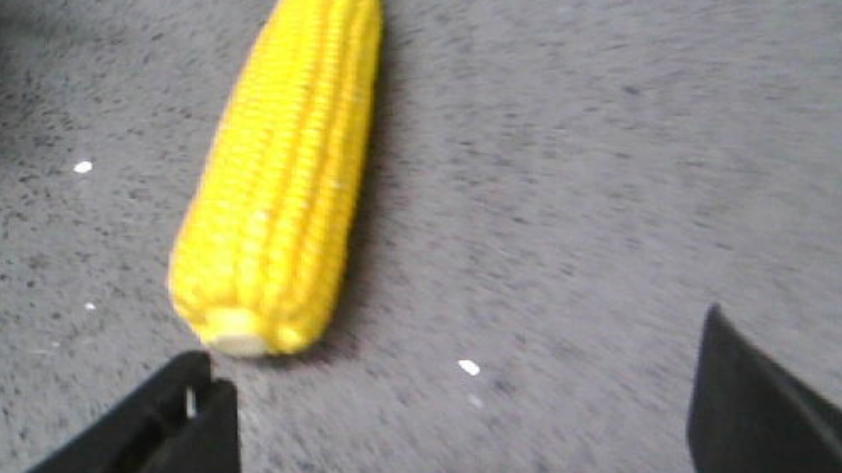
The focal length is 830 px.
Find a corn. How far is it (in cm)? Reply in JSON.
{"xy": [258, 256], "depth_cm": 23.7}
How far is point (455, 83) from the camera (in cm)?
33.9
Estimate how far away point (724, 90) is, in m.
0.336
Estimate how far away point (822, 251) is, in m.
0.292
